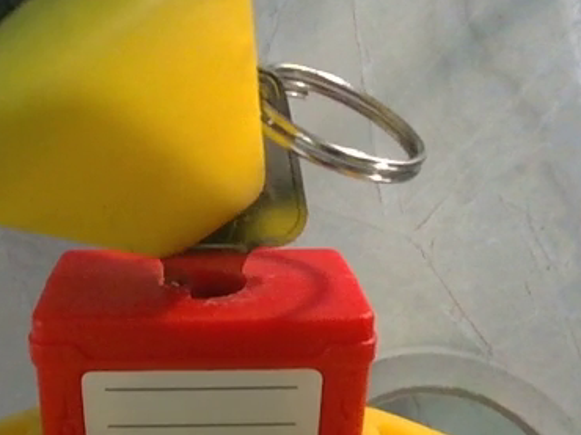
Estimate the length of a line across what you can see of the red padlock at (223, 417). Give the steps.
Real span ~ 3.5 cm
Opposite edges: (43, 417), (361, 417)
Span in the image = 361 - 43 = 318 px
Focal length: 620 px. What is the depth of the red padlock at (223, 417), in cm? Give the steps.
Distance from the camera = focal length * real span / span in the image = 620 * 3.5 / 318 = 6.8 cm
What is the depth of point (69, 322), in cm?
6.5
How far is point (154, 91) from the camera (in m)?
0.05
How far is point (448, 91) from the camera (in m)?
0.25
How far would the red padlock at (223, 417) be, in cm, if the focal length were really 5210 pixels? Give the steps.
Distance from the camera = focal length * real span / span in the image = 5210 * 3.5 / 318 = 57.3 cm
